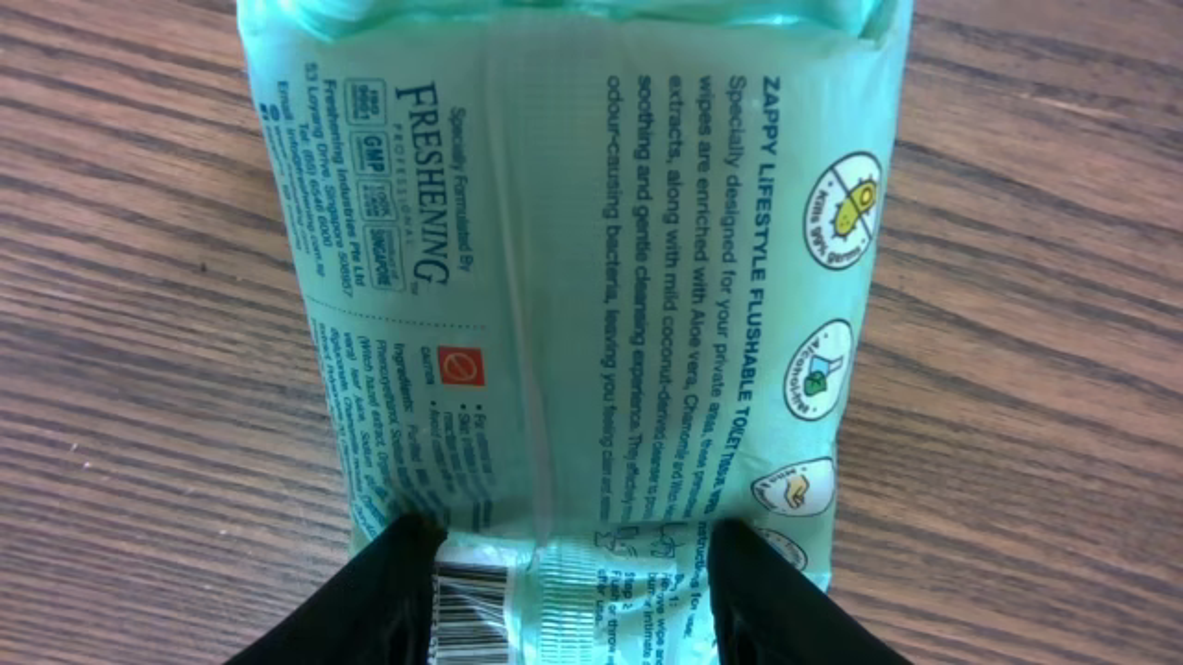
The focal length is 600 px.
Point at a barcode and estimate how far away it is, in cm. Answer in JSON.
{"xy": [463, 599], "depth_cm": 9.2}
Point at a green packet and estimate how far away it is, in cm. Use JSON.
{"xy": [581, 174], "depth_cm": 6.6}
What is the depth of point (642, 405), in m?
0.077
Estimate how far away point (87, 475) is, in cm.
11.1
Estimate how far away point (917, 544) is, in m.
0.112
